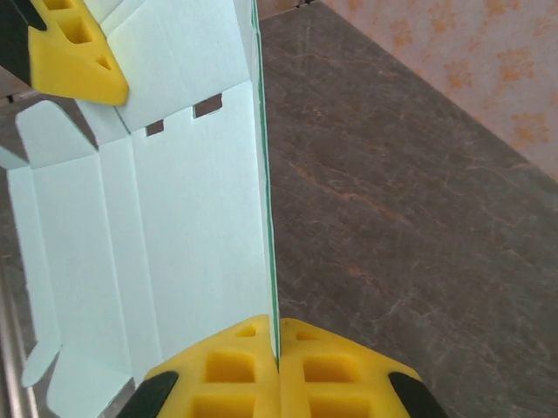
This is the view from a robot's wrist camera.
[INFO] the sheet at (192, 218) range from camera: 14.3 centimetres
[INFO] the spot at (480, 198) z distance from camera: 47.9 centimetres
[INFO] distance camera to the spot at (127, 139): 17.2 centimetres
[INFO] the spot at (540, 169) camera distance: 51.0 centimetres
[INFO] closest between the spot at (362, 195) and the spot at (98, 16): the spot at (98, 16)
[INFO] sensor-to-spot at (446, 353) distance: 36.9 centimetres
[INFO] camera range to the spot at (104, 141): 18.7 centimetres
